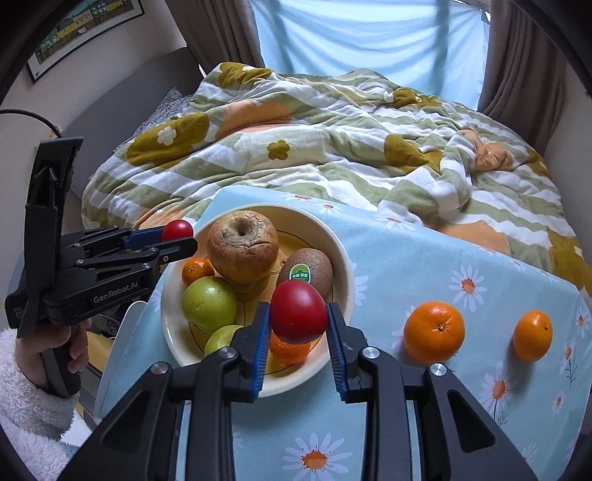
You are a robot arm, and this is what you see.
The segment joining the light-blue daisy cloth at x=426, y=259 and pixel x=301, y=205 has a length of 0.168 metres.
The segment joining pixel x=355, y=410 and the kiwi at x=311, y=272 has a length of 0.136 metres.
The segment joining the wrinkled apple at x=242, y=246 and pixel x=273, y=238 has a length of 0.031 metres.
